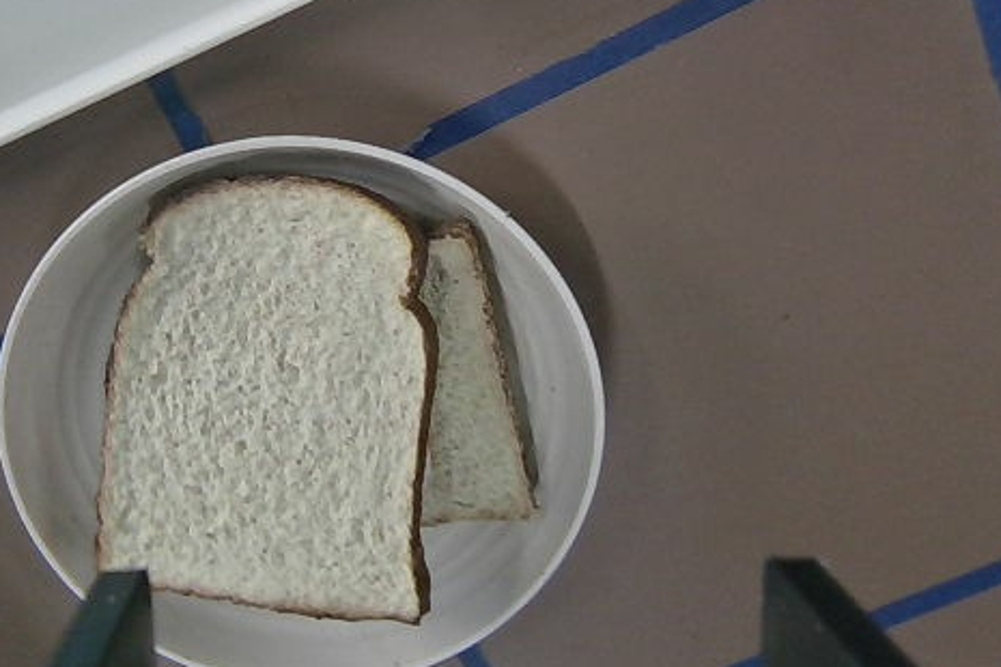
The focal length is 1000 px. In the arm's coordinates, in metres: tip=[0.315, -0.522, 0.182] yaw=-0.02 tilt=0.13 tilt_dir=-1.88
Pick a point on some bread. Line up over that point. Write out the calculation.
Bread: pixel (270, 377)
Spot straight below the gripper: (434, 310)
Gap right in the picture ≈ -0.052 m
Gap up in the picture ≈ -0.021 m
Picture right, in the arm's axes = (cos(yaw), sin(yaw)) = (cos(-0.02), sin(-0.02)) = (1.000, -0.020)
Picture up, in the arm's axes = (-sin(yaw), cos(yaw)) = (0.020, 1.000)
Move = gap right × picture right + gap up × picture up = -0.052 × (1.000, -0.020) + (-0.021) × (0.020, 1.000) = (-0.052, -0.020) m
New position = tip + move = (0.315, -0.522) + (-0.052, -0.020) = (0.263, -0.542) m
Length of the move = √((-0.052)² + (-0.020)²) = 0.056 m
Lined up already (within 0.02 m)? 0.056 ≥ 0.02, so no
